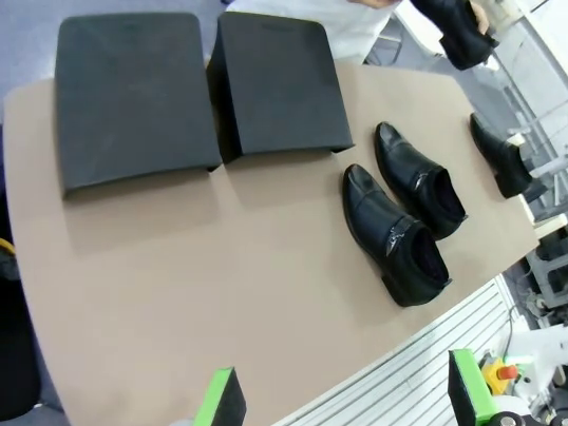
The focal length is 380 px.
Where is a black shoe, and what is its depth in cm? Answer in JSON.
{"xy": [397, 241], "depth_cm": 60.7}
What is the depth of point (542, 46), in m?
2.607
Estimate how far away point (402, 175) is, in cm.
72.3
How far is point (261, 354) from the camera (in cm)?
50.2
